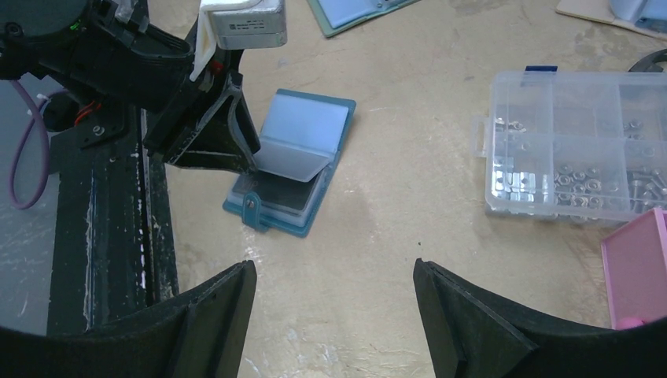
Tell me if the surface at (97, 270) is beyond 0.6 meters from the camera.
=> no
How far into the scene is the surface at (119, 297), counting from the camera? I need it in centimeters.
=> about 35.6 centimeters
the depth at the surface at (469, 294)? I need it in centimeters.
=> about 9.5 centimeters
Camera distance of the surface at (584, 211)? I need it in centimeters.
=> about 25.8 centimeters
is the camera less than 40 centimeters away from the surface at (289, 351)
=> yes
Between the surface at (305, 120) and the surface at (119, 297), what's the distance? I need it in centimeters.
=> about 27.3 centimeters
